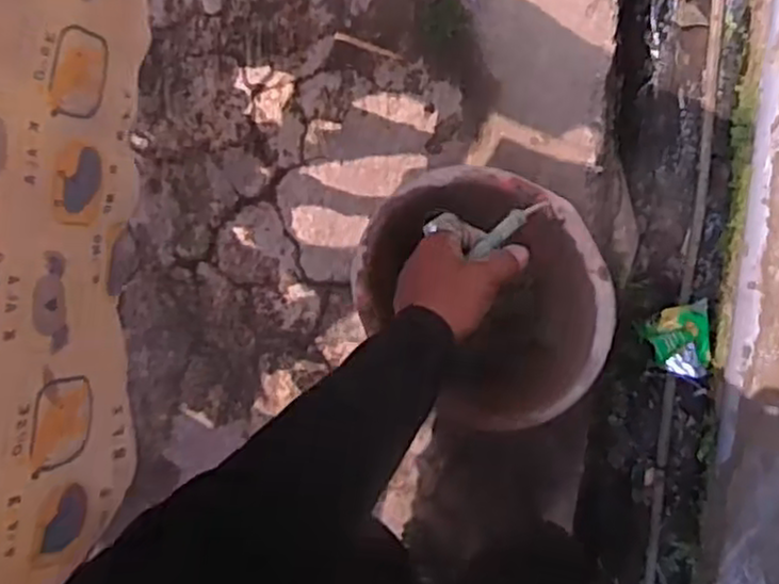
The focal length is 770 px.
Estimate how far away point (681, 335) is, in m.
1.33
